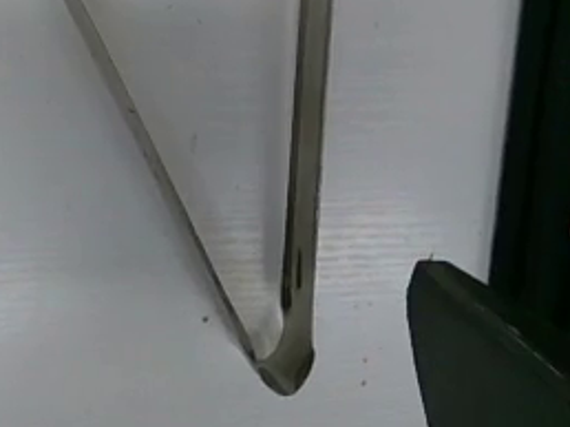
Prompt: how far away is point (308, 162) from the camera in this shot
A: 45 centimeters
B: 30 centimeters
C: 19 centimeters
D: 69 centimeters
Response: B

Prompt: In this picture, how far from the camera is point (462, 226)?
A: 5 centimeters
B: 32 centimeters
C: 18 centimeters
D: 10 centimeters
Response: B

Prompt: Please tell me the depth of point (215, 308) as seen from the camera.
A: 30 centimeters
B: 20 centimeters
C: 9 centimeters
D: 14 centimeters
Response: A

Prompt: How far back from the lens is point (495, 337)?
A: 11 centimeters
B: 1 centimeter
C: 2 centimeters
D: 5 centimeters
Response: A

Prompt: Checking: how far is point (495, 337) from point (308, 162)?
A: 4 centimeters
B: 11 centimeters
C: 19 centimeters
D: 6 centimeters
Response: C

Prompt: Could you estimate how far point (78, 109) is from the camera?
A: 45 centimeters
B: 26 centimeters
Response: B

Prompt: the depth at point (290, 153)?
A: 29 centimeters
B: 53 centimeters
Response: A

